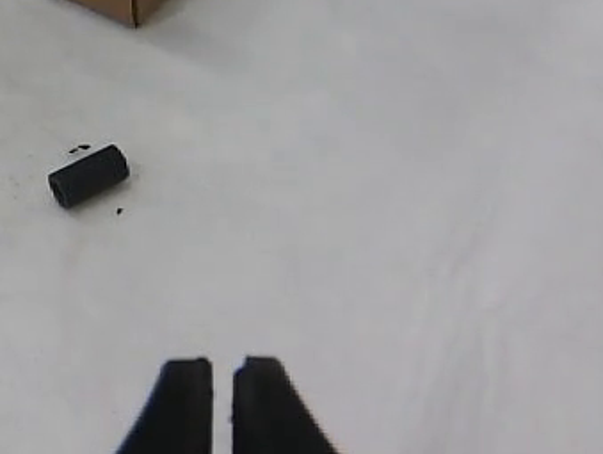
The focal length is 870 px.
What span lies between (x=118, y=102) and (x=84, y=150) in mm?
35

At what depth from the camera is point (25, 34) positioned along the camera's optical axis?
0.46 meters

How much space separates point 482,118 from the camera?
464 mm

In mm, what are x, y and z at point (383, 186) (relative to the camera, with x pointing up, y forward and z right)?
(20, 429, 40)

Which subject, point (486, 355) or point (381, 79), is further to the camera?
point (381, 79)

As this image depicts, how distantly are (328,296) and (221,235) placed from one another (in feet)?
0.18

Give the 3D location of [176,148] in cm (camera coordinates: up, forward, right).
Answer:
(3.9, 42.4, -6.1)

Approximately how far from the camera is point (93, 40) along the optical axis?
18.07 inches

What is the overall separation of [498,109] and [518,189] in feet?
0.17

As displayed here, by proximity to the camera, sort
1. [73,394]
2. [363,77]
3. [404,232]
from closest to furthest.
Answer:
1. [73,394]
2. [404,232]
3. [363,77]

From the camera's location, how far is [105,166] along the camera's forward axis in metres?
0.40

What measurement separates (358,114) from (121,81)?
4.92 inches

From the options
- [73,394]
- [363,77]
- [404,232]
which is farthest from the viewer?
[363,77]

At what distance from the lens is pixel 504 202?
1.421 ft

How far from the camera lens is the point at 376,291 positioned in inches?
15.50

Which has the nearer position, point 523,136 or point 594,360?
point 594,360

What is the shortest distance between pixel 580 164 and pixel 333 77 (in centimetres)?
13.3

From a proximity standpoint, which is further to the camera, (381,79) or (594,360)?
(381,79)

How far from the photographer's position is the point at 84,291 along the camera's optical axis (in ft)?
1.22

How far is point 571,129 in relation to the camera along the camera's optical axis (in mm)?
468

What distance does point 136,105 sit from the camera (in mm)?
437

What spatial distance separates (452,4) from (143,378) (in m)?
0.29

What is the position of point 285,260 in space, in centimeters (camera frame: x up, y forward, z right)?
(-1.5, 39.6, -0.7)
